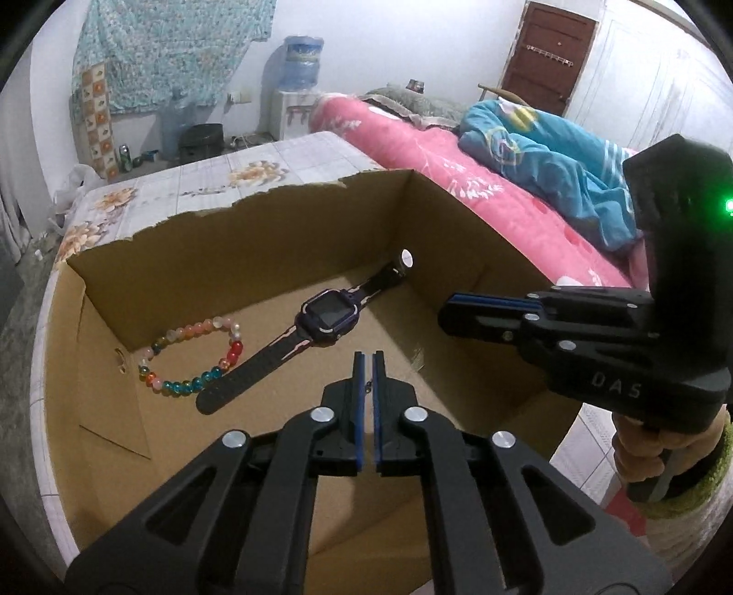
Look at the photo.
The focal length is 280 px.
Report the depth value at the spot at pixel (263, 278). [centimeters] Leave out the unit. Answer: 22.6
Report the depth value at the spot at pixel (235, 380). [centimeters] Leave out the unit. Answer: 19.0
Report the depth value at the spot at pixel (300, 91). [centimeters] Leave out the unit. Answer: 139.6
